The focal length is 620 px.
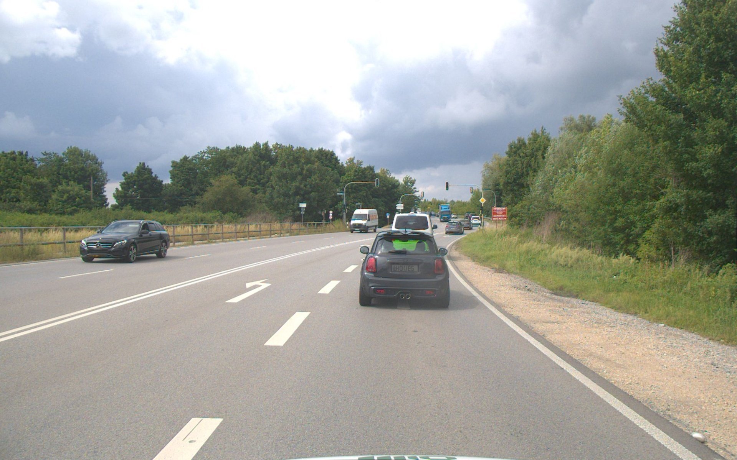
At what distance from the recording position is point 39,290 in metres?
13.6

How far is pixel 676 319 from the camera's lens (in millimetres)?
11777

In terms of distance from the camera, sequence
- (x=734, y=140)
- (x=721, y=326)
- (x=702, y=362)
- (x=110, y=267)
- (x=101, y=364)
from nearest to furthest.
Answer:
(x=101, y=364) < (x=702, y=362) < (x=721, y=326) < (x=734, y=140) < (x=110, y=267)

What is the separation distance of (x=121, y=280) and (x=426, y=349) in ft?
35.6

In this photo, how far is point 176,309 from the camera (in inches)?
429

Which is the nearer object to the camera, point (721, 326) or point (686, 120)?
point (721, 326)

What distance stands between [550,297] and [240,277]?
27.5 feet

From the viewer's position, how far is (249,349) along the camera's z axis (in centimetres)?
760

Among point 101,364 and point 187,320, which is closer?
point 101,364

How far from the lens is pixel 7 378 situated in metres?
6.02

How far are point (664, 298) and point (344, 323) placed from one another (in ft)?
24.6

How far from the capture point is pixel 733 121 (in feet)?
53.5

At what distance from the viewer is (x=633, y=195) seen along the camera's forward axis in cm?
2633

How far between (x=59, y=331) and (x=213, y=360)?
3108 mm

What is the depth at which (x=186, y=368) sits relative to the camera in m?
6.67

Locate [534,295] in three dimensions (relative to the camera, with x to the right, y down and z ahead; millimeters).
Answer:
(3815, 1584, 14798)

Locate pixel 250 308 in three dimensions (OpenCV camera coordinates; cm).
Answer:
(-225, 142, 1122)

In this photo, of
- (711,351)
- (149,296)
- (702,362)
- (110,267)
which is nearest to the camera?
(702,362)

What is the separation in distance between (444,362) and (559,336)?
2.96 m

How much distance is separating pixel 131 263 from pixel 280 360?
17.3 m

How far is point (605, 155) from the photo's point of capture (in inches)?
1086

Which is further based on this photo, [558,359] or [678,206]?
[678,206]

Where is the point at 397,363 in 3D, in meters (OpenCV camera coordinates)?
(0.26, 1.48, 6.99)
